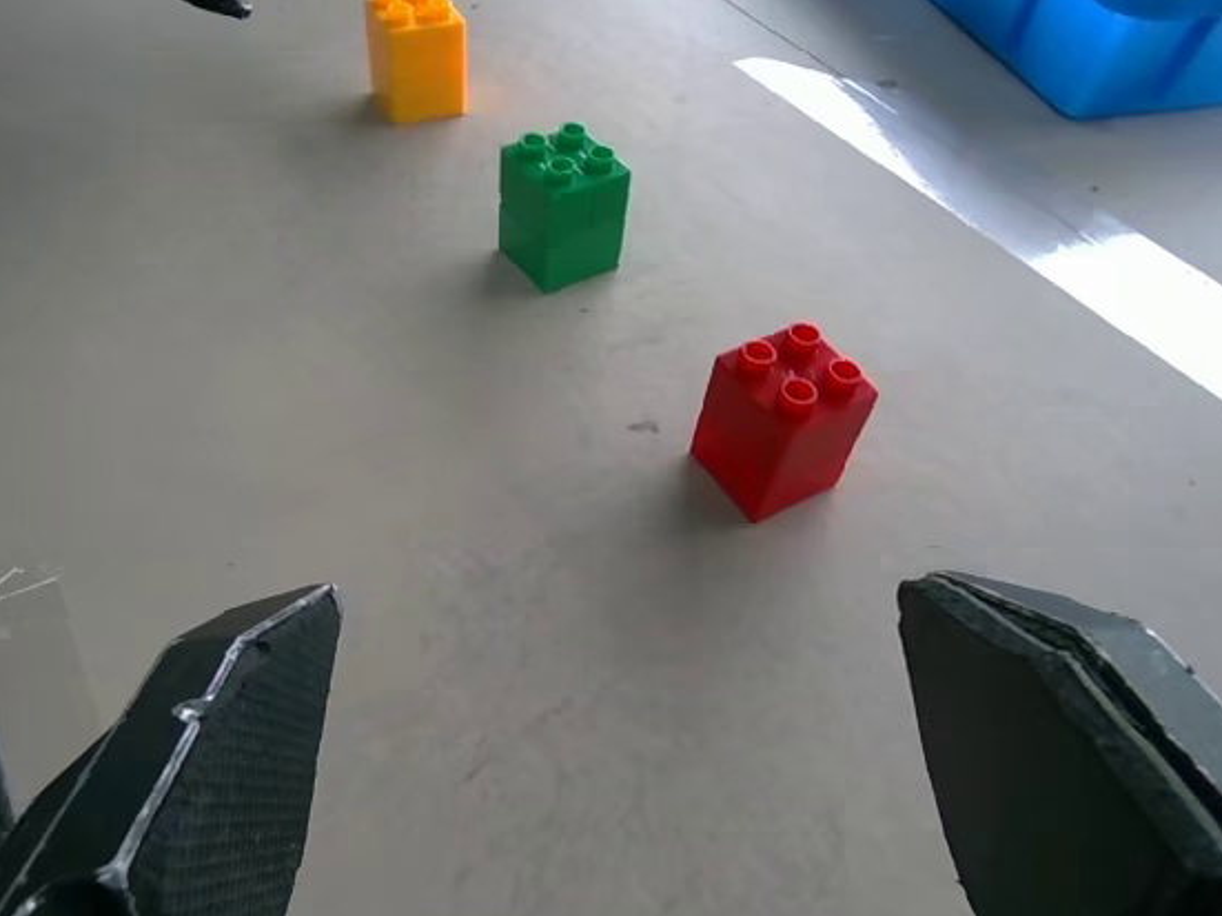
Input: need width of the red cube
Use m.
Output: about 0.045 m
